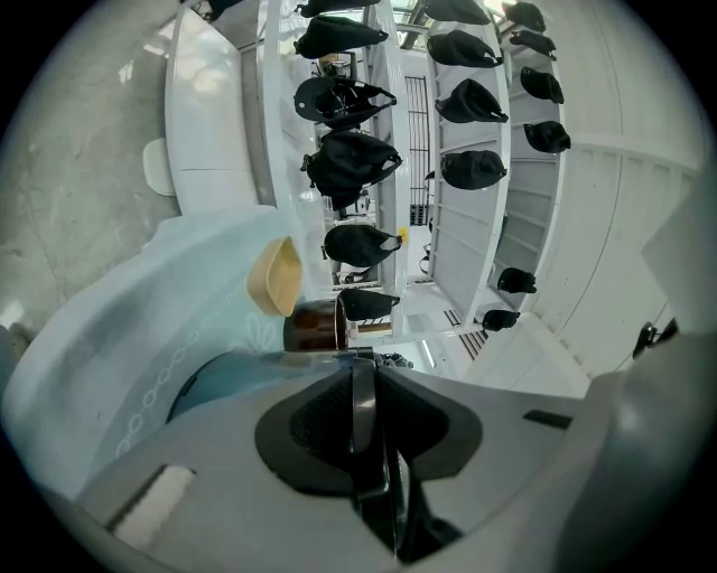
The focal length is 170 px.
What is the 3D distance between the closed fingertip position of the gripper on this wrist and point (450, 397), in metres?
0.06

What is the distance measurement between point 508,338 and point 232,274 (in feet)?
9.74

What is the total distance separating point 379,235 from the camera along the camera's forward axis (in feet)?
1.82

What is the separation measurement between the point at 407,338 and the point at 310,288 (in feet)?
1.89

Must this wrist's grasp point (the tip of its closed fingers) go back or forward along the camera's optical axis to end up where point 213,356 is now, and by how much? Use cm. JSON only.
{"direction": "forward", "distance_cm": 4.5}

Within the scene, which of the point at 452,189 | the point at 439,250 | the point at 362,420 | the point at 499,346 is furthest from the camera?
the point at 499,346

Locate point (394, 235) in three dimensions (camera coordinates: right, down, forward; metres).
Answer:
(0.120, -0.172, 0.592)

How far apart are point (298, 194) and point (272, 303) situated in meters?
0.49

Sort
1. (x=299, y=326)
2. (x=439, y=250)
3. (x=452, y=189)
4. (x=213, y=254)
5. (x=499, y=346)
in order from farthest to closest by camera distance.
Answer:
(x=499, y=346), (x=439, y=250), (x=452, y=189), (x=299, y=326), (x=213, y=254)

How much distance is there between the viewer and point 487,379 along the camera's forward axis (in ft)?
7.81

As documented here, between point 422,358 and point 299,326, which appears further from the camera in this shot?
point 422,358

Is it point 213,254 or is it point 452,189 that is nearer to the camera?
point 213,254

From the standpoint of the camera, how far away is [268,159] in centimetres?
41.8

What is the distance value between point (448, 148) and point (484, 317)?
102.9cm

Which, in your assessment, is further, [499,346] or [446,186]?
[499,346]

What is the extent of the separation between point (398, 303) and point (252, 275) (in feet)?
1.95

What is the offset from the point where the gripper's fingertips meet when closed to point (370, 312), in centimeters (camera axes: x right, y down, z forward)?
(2.6, 6.7, 56.6)

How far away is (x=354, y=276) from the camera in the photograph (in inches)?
117.36

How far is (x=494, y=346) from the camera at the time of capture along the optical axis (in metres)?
2.05

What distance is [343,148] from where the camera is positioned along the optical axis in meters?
0.38

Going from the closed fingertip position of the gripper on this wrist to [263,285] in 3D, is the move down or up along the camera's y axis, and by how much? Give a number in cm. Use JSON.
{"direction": "up", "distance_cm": 4.9}

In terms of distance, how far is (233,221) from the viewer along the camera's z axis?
0.22 m

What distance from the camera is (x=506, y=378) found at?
1.93m

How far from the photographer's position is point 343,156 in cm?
39.4

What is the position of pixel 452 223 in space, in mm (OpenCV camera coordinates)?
(561, -373, 948)

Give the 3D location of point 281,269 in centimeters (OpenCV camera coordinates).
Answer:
(-18.8, -3.3, 37.6)

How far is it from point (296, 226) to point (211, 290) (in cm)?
44.6
